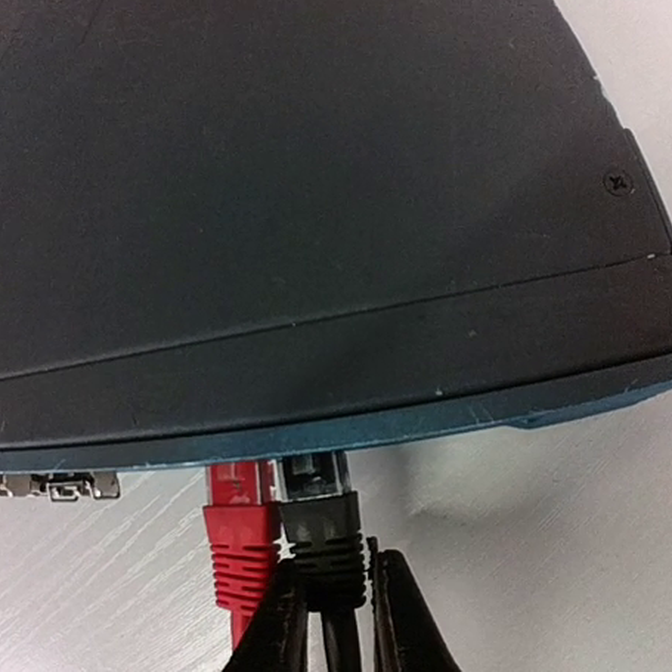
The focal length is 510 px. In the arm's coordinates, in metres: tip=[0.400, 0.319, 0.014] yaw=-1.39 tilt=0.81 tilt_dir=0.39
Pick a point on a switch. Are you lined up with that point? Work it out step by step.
Switch: at (250, 185)
Where the gripper would land, going straight down: (337, 577)
Offset right in the picture ≈ -0.007 m
Offset up in the picture ≈ 0.068 m
Picture right, in the arm's axes = (cos(yaw), sin(yaw)) = (cos(-1.39), sin(-1.39)) = (0.180, -0.984)
Picture up, in the arm's axes = (-sin(yaw), cos(yaw)) = (0.984, 0.180)
Move = offset right × picture right + offset up × picture up = -0.007 × (0.180, -0.984) + 0.068 × (0.984, 0.180) = (0.066, 0.019) m
Goal = tip + move = (0.400, 0.319) + (0.066, 0.019) = (0.466, 0.338) m
Distance to move = √(0.066² + 0.019²) = 0.069 m
Lined up (within 0.02 m)? 0.069 ≥ 0.02, so no
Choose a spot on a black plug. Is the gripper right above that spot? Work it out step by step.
Black plug: at (318, 496)
Where the gripper would land, going straight down: (337, 577)
Offset right in the picture ≈ 0.001 m
Offset up in the picture ≈ 0.017 m
Picture right, in the arm's axes = (cos(yaw), sin(yaw)) = (cos(-1.39), sin(-1.39)) = (0.180, -0.984)
Picture up, in the arm's axes = (-sin(yaw), cos(yaw)) = (0.984, 0.180)
Move = offset right × picture right + offset up × picture up = 0.001 × (0.180, -0.984) + 0.017 × (0.984, 0.180) = (0.017, 0.002) m
Goal = tip + move = (0.400, 0.319) + (0.017, 0.002) = (0.417, 0.321) m
Distance to move = √(0.017² + 0.002²) = 0.017 m
Lined up (within 0.02 m)? 0.017 < 0.02, so yes
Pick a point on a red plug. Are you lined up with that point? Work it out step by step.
Red plug: at (237, 530)
Where the gripper would land, going straight down: (337, 577)
Offset right in the picture ≈ -0.015 m
Offset up in the picture ≈ 0.011 m
Picture right, in the arm's axes = (cos(yaw), sin(yaw)) = (cos(-1.39), sin(-1.39)) = (0.180, -0.984)
Picture up, in the arm's axes = (-sin(yaw), cos(yaw)) = (0.984, 0.180)
Move = offset right × picture right + offset up × picture up = -0.015 × (0.180, -0.984) + 0.011 × (0.984, 0.180) = (0.008, 0.017) m
Goal = tip + move = (0.400, 0.319) + (0.008, 0.017) = (0.408, 0.336) m
Distance to move = √(0.008² + 0.017²) = 0.019 m
Lined up (within 0.02 m)? 0.019 < 0.02, so yes
